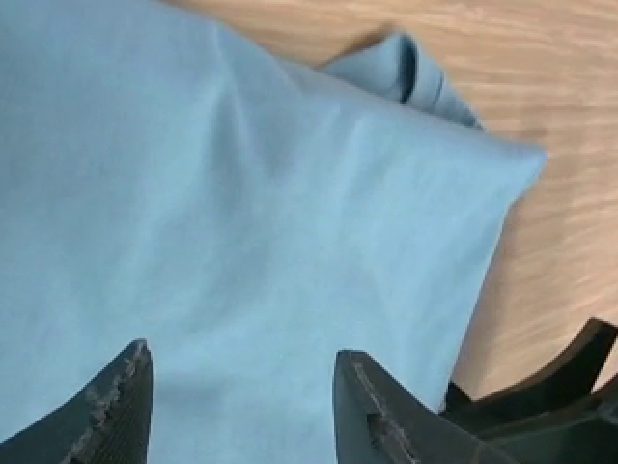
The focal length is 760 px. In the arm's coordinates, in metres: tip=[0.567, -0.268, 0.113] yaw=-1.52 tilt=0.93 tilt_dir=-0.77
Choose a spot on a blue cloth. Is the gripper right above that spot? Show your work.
Blue cloth: at (62, 167)
Where the gripper would land: (62, 278)
Gap right in the picture ≈ 0.002 m
Gap up in the picture ≈ 0.028 m
Picture right, in the arm's axes = (cos(yaw), sin(yaw)) = (cos(-1.52), sin(-1.52)) = (0.051, -0.999)
Picture up, in the arm's axes = (-sin(yaw), cos(yaw)) = (0.999, 0.051)
Move = gap right × picture right + gap up × picture up = 0.002 × (0.051, -0.999) + 0.028 × (0.999, 0.051) = (0.028, -0.001) m
Goal = tip + move = (0.567, -0.268) + (0.028, -0.001) = (0.595, -0.269) m
Length of the move = √(0.028² + (-0.001)²) = 0.028 m
Lined up (within 0.02 m)? 0.028 ≥ 0.02, so no
